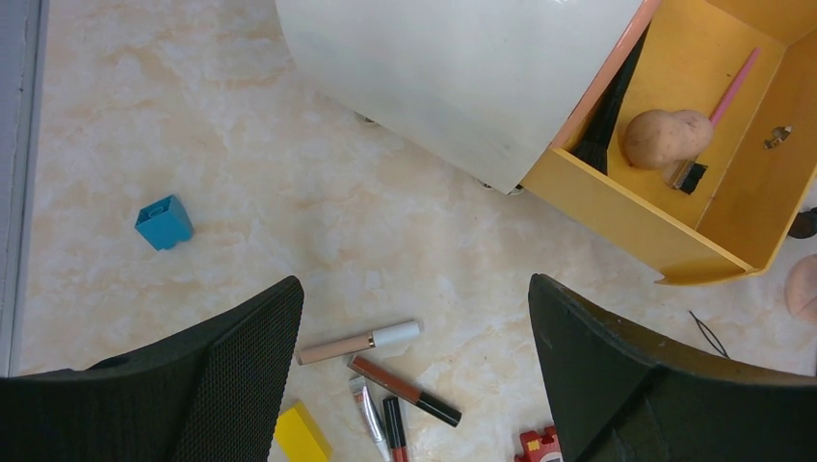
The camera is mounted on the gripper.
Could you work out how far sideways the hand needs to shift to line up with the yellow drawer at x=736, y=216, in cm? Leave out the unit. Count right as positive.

+19.7

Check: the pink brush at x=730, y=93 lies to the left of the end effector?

Nope

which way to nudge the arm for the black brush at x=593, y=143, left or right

right

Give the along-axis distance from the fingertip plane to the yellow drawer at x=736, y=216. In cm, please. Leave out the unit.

8.9

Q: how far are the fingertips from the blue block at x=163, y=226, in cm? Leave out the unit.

29.0

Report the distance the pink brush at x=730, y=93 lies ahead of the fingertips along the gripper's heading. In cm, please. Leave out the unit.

18.6

